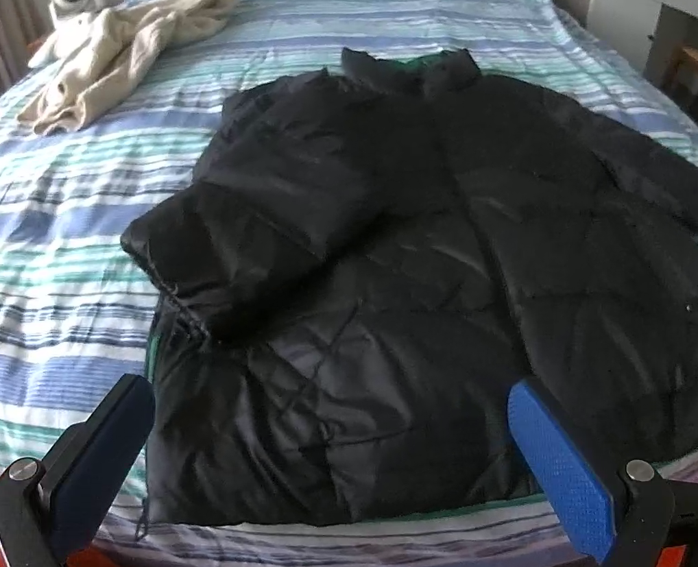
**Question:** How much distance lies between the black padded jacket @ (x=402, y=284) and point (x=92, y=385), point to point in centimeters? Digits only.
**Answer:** 24.4

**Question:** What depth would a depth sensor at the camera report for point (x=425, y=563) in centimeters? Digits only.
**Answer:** 26.5

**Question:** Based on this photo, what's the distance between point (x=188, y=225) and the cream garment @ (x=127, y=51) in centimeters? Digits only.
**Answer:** 63.5

